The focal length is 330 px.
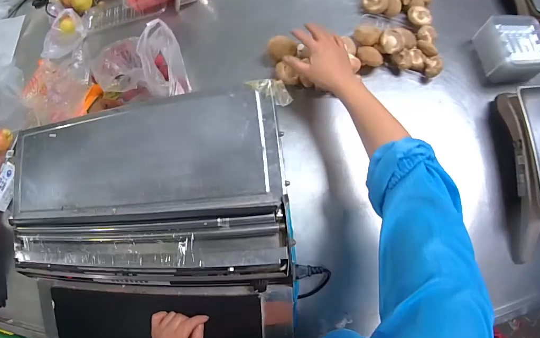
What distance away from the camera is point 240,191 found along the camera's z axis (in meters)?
0.432

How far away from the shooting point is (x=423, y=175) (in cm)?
35.6

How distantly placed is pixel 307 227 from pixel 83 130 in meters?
0.428

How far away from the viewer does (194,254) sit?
0.421 m

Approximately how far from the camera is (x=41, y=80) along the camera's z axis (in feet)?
2.187

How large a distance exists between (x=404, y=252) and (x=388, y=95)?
0.402m

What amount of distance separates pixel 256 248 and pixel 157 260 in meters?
0.140

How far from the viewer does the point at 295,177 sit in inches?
24.04

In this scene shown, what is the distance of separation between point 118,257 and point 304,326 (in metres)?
0.346

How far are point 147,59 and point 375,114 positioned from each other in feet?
1.228

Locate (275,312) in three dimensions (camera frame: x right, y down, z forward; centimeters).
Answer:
(1.6, 21.7, 46.4)

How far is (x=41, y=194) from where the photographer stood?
1.507ft

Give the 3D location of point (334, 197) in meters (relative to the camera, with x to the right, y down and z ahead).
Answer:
(0.123, 0.052, 0.608)

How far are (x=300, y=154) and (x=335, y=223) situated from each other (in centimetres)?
14.6

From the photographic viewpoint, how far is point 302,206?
0.595 meters

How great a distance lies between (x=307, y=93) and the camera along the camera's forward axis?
2.119 feet

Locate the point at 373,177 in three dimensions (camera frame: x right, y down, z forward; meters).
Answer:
(0.136, 0.010, 0.413)

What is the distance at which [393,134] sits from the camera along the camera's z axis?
0.443m
